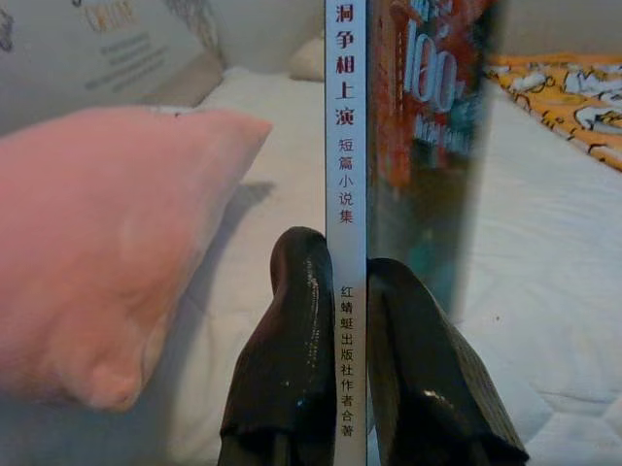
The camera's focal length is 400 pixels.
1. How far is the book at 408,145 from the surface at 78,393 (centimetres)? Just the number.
20.8
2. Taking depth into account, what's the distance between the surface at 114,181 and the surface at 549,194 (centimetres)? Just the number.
52.9
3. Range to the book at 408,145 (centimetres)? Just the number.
13.8
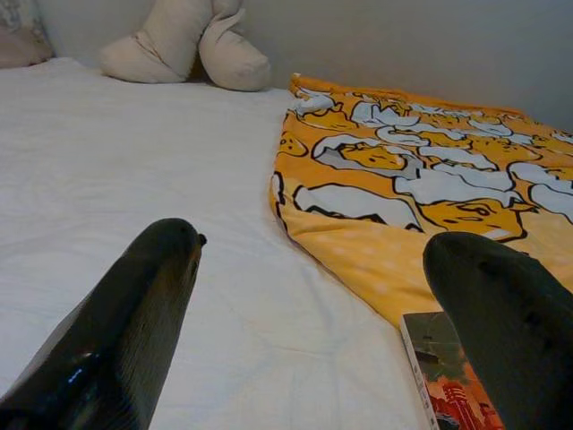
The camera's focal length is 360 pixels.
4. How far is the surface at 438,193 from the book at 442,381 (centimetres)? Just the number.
31.8
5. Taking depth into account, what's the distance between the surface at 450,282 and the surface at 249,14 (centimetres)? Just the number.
116.0
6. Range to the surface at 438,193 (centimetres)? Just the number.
49.0
